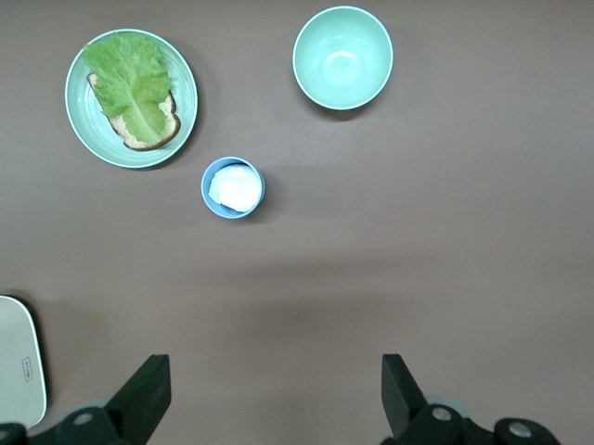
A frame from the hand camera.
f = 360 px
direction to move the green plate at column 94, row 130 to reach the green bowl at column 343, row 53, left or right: right
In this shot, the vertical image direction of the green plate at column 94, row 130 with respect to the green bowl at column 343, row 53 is down.
